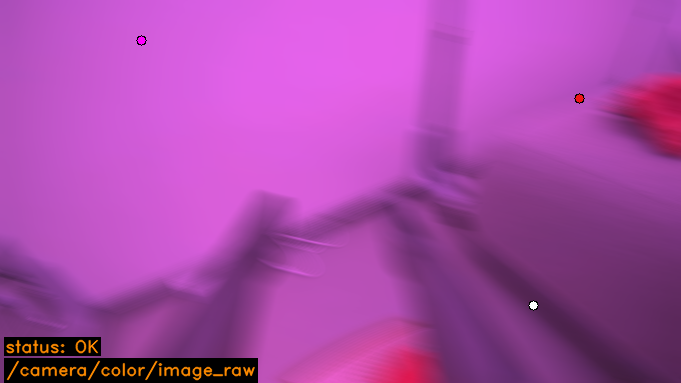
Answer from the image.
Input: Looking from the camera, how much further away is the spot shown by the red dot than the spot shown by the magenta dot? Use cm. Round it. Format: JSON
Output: {"result_cm": 69}
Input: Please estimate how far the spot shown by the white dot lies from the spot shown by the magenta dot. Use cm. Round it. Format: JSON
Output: {"result_cm": 91}
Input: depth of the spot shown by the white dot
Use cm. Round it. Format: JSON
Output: {"result_cm": 55}
